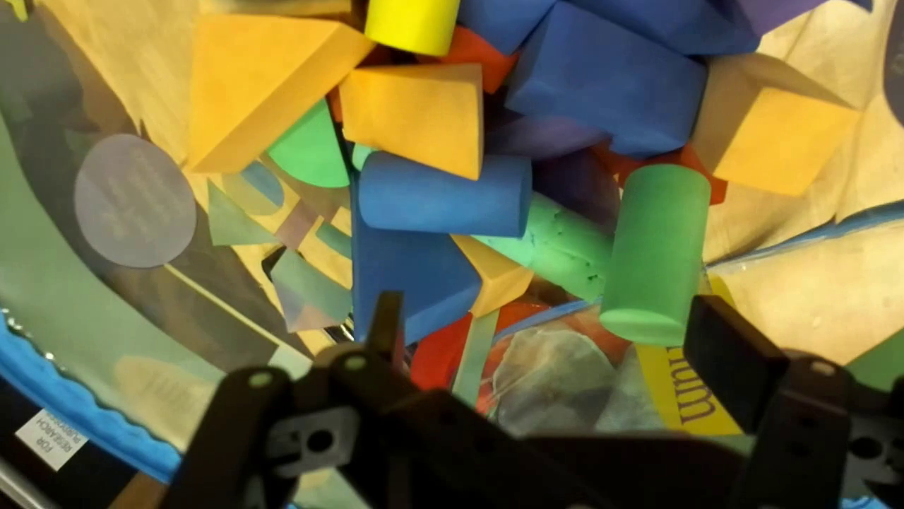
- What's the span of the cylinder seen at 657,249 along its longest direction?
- approx. 8.1 cm
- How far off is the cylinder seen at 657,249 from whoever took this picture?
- approx. 21.7 cm
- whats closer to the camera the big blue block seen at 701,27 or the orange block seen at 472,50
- the big blue block
